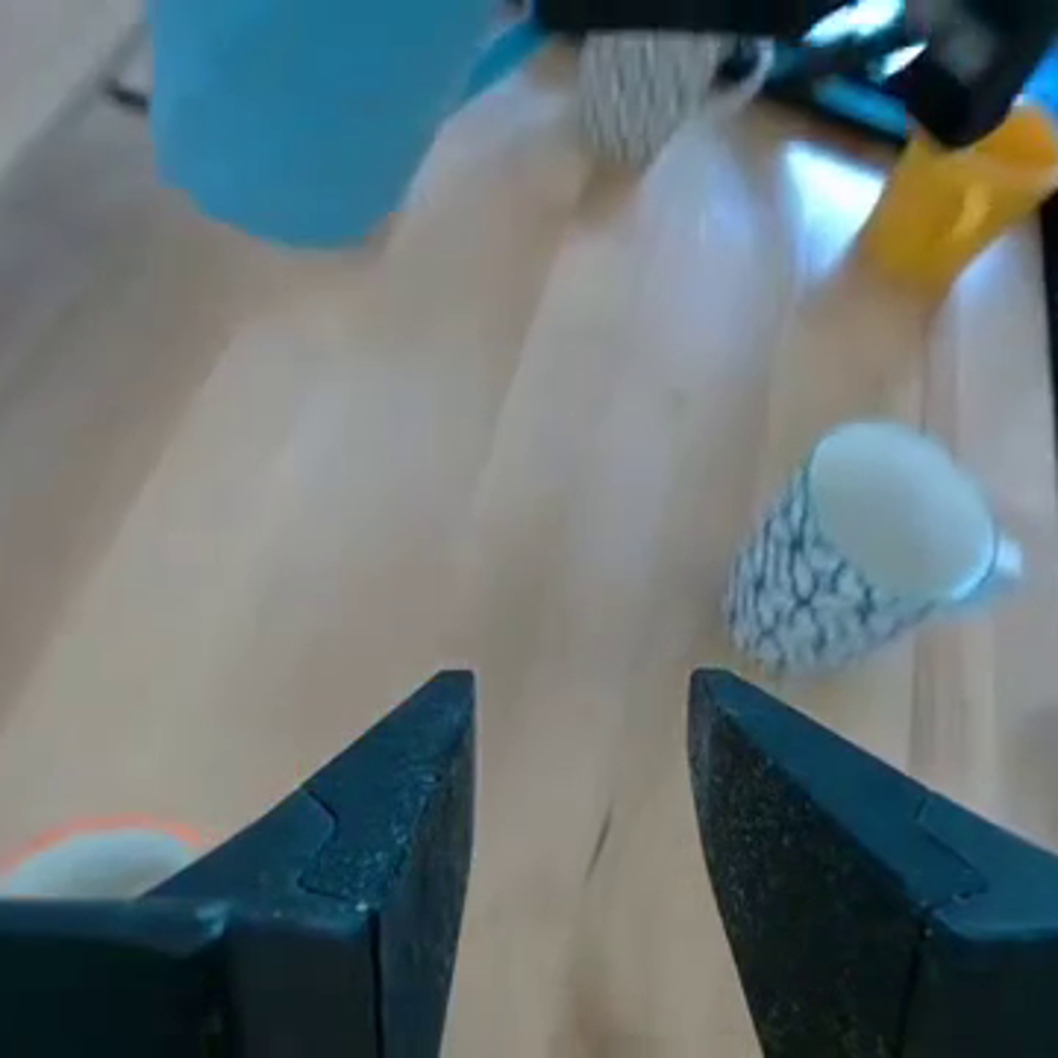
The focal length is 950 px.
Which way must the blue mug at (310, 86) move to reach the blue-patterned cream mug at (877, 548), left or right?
right
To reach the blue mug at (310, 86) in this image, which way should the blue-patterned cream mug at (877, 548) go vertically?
up
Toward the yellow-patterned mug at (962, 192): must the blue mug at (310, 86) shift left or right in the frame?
right
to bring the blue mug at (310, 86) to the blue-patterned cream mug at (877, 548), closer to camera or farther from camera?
farther
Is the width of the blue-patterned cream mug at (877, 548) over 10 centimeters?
no
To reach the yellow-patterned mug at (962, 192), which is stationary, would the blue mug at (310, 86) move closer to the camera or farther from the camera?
farther
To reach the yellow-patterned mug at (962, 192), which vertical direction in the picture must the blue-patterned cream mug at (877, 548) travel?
up
